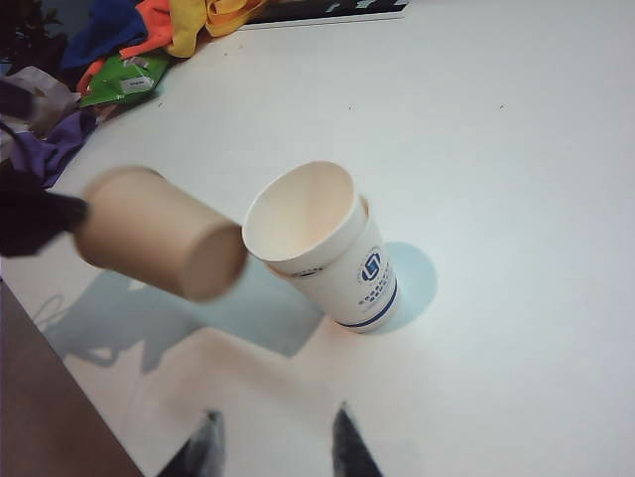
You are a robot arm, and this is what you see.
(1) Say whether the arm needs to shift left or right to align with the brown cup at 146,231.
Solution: left
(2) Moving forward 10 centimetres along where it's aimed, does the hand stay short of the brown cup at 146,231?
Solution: yes
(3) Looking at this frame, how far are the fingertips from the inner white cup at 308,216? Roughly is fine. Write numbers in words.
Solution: twenty centimetres
